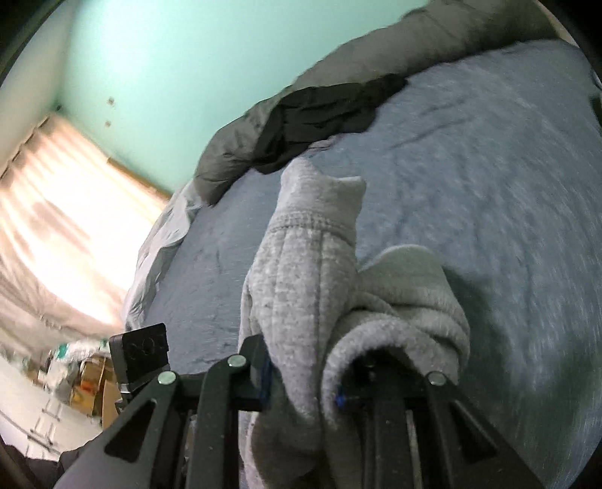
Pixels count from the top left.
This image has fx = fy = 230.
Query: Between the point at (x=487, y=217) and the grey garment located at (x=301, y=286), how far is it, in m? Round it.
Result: Around 0.21m.
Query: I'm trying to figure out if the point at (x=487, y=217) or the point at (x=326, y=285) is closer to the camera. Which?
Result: The point at (x=326, y=285).
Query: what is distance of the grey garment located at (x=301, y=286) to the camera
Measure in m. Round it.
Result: Around 0.09m.
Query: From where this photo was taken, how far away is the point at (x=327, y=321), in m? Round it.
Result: Around 0.08m.
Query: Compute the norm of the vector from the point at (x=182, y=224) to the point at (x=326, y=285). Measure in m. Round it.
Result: Around 1.30m.
